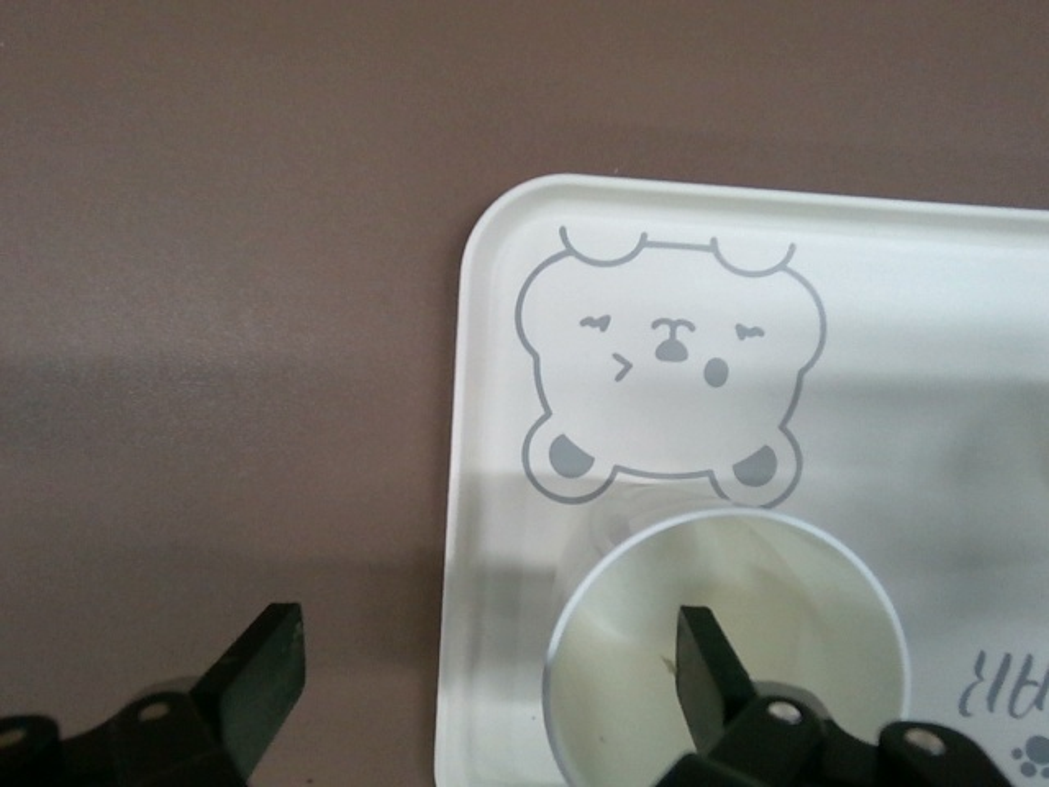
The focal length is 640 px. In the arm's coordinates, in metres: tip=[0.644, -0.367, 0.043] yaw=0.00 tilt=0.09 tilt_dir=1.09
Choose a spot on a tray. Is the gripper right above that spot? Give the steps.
Tray: at (876, 328)
Where the gripper would land: (493, 588)
Offset right in the picture ≈ 0.131 m
Offset up in the picture ≈ 0.084 m
Picture right, in the arm's axes = (cos(yaw), sin(yaw)) = (cos(0.00), sin(0.00)) = (1.000, 0.000)
Picture up, in the arm's axes = (-sin(yaw), cos(yaw)) = (0.000, 1.000)
Move = offset right × picture right + offset up × picture up = 0.131 × (1.000, 0.000) + 0.084 × (0.000, 1.000) = (0.131, 0.084) m
New position = tip + move = (0.644, -0.367) + (0.131, 0.084) = (0.775, -0.283) m
Distance to move = √(0.131² + 0.084²) = 0.156 m
Lined up (within 0.02 m)? 0.156 ≥ 0.02, so no
